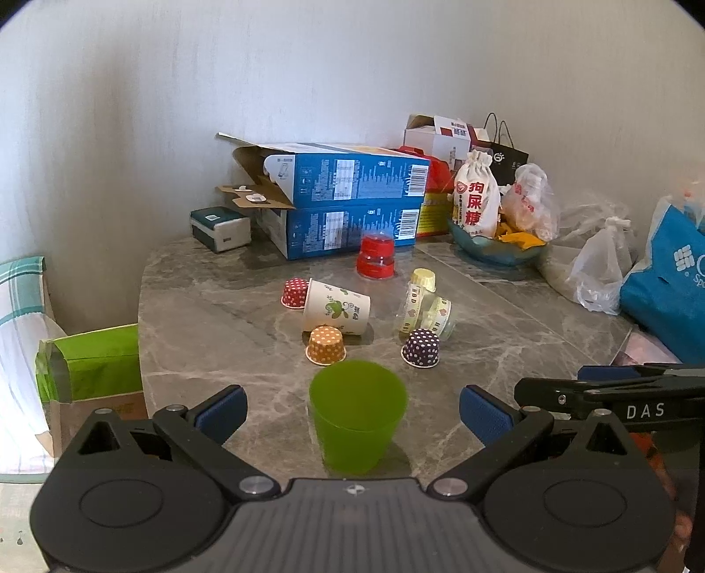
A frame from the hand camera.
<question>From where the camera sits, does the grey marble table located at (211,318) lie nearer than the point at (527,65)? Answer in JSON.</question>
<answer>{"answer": true}</answer>
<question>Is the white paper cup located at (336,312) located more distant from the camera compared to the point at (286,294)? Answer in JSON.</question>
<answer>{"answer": false}</answer>
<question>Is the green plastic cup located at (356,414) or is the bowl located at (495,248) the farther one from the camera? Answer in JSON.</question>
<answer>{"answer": "bowl"}</answer>
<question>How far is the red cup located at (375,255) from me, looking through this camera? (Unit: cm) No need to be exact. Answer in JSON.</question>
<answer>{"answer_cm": 54}</answer>
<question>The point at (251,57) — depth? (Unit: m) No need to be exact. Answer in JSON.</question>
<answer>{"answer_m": 0.54}</answer>
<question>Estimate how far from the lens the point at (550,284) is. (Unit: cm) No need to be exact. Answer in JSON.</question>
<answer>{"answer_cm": 61}</answer>
